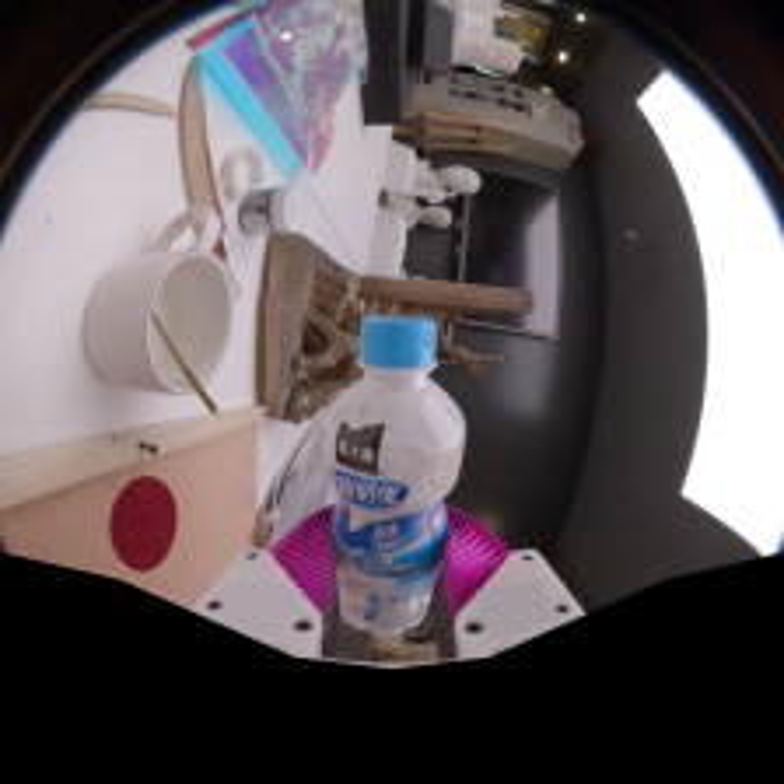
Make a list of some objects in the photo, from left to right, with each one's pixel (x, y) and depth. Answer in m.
- white tape roll: [250, 155], 0.222 m
- brown wooden sculpture: [313, 309], 0.450 m
- white figurine: [411, 211], 2.136 m
- white figurine: [449, 183], 1.974 m
- black television: [512, 225], 2.191 m

